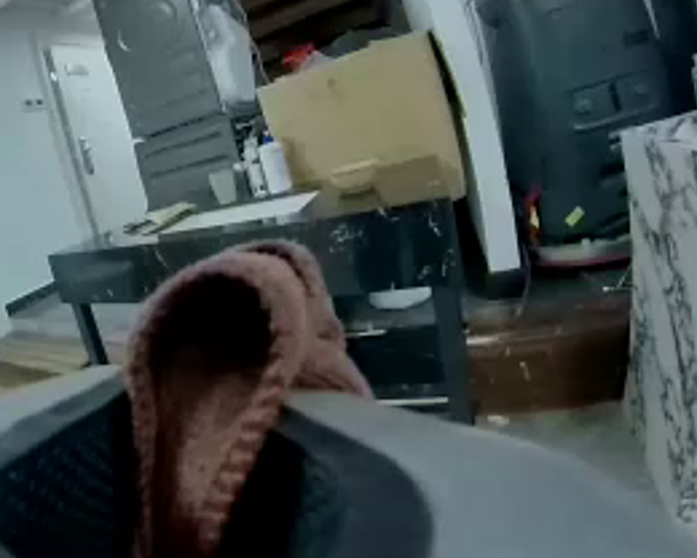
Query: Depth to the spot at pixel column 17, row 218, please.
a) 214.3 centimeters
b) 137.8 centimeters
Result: a
